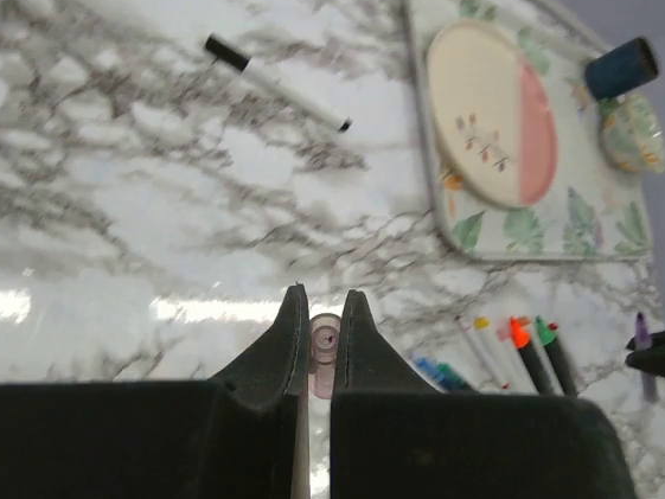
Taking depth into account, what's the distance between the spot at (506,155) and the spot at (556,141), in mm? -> 98
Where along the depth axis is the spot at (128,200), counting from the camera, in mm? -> 276
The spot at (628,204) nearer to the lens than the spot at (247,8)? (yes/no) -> no
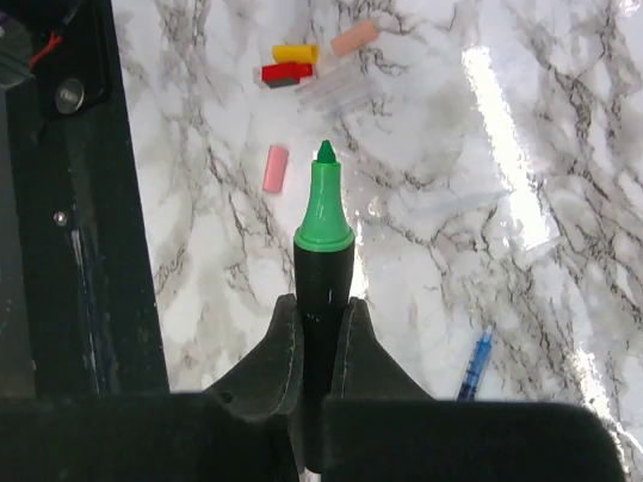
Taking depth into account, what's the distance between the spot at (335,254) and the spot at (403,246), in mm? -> 175
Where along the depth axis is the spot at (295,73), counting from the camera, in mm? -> 317
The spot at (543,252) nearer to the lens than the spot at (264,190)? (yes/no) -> yes
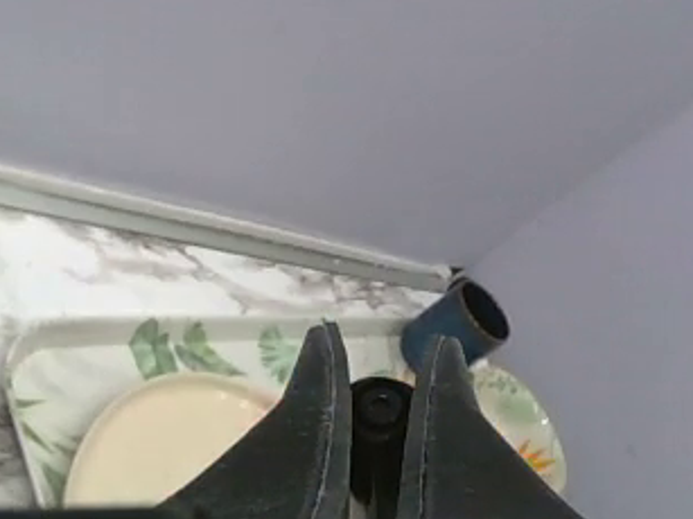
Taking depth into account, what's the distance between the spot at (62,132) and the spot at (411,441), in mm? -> 545
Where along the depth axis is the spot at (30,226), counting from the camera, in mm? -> 582
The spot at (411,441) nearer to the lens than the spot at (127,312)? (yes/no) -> yes
